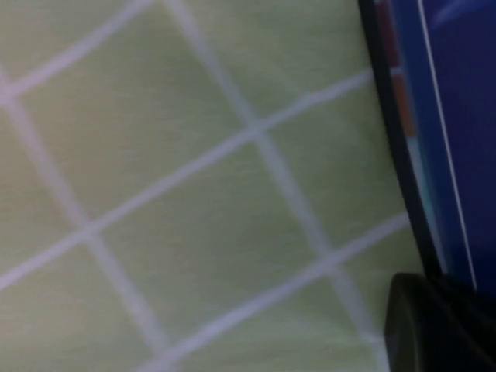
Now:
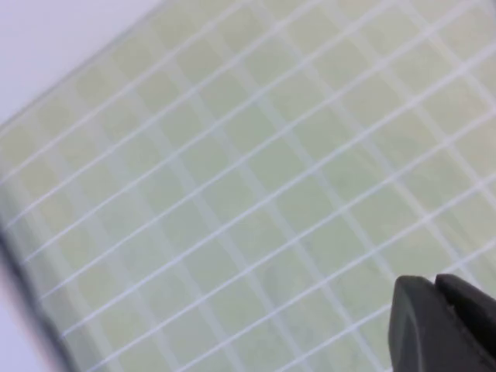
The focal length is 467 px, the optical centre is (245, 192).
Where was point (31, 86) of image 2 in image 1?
out of view
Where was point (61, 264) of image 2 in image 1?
out of view
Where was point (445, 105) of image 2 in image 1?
out of view
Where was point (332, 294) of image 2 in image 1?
out of view
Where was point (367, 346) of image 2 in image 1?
out of view
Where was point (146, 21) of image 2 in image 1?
out of view
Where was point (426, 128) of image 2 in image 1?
out of view
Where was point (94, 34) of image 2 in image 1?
out of view
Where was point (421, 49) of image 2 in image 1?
out of view
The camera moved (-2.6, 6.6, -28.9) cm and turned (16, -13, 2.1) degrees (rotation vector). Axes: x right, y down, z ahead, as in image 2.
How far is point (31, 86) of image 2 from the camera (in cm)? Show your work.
Same point in image 1: out of view, so can't triangulate
Depth ≈ 45.7 cm
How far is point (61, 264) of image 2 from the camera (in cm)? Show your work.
Same point in image 1: out of view, so can't triangulate
Depth ≈ 45.9 cm
